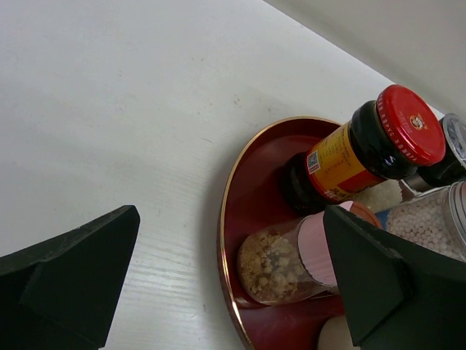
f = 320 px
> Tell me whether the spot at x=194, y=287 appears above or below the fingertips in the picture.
Below.
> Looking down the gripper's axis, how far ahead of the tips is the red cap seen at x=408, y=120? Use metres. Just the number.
0.091
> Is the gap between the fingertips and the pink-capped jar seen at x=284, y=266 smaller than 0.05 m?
No.
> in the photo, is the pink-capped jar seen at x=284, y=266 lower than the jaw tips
Yes.
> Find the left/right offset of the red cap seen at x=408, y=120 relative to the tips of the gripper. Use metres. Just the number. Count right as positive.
0.124
